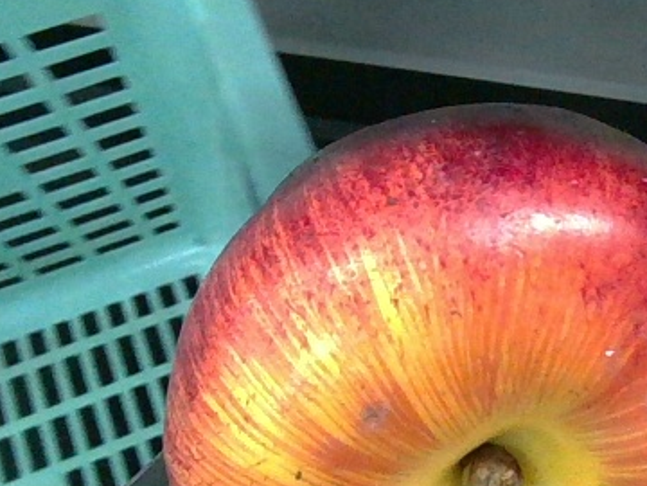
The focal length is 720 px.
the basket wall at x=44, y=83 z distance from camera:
0.289 metres
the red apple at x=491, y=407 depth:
0.065 metres
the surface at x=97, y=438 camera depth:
0.376 metres
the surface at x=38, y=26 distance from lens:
0.275 metres
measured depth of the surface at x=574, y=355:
0.062 metres
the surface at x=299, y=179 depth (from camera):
0.075 metres
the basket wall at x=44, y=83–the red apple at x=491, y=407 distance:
0.265 metres
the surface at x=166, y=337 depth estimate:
0.392 metres
